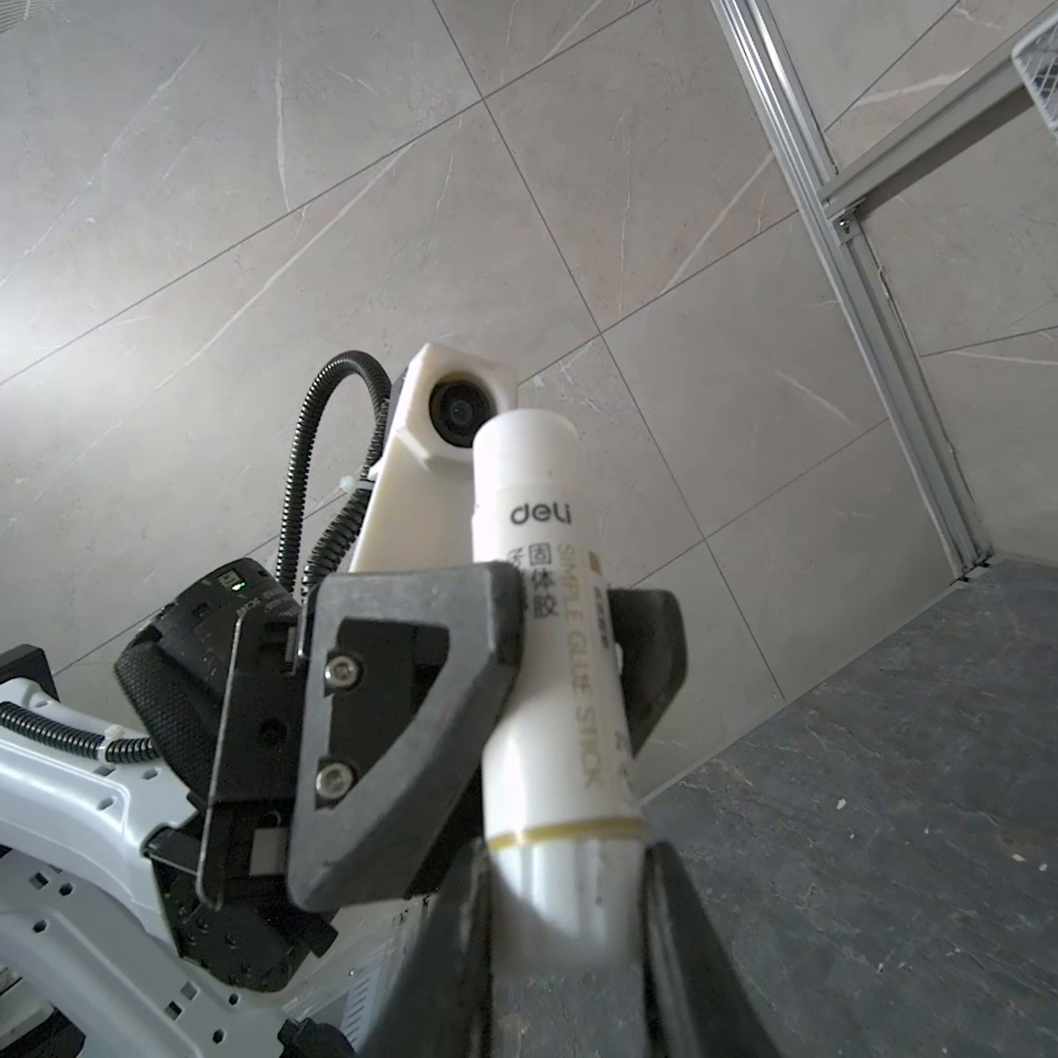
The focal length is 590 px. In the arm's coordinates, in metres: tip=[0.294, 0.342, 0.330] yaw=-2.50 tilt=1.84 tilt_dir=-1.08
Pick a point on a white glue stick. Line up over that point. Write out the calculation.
White glue stick: at (565, 828)
Going straight down, the gripper lands at: (565, 868)
Offset right in the picture ~ 0.006 m
Offset up in the picture ~ -0.011 m (measured parallel to the ground, though from here the point appears above the landing spot)
Picture right, in the arm's axes = (cos(yaw), sin(yaw)) = (cos(-2.50), sin(-2.50)) = (-0.801, -0.598)
Picture up, in the arm's axes = (-sin(yaw), cos(yaw)) = (0.598, -0.801)
Move = offset right * picture right + offset up * picture up = 0.006 * (-0.801, -0.598) + (-0.011) * (0.598, -0.801) = (-0.011, 0.005) m
Target = tip + move = (0.294, 0.342) + (-0.011, 0.005) = (0.283, 0.347) m
Distance to move = sqrt((-0.011)**2 + 0.005**2) = 0.012 m
Lined up before moving (within 0.02 m)? 0.012 < 0.02, so yes
